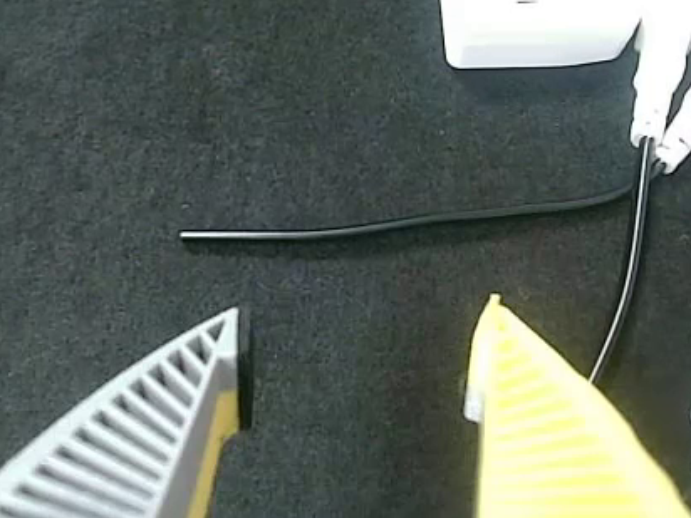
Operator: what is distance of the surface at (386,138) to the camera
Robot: 209 millimeters
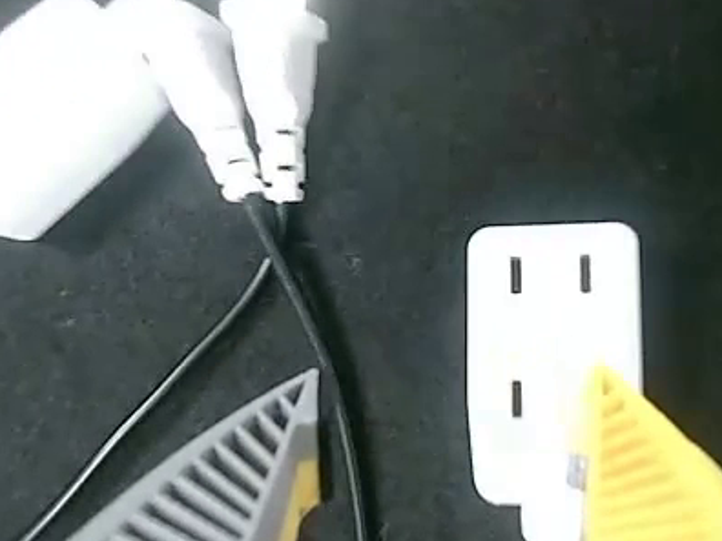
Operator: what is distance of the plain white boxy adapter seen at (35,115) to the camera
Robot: 170 millimeters
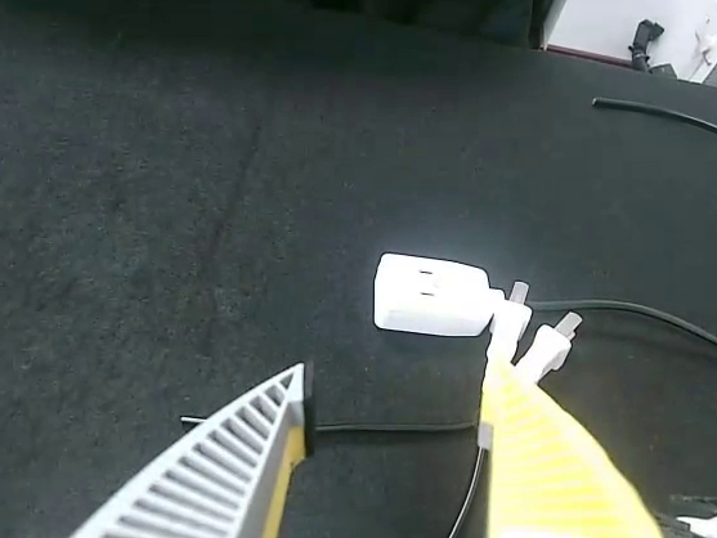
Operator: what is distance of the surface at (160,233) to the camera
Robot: 269 millimeters
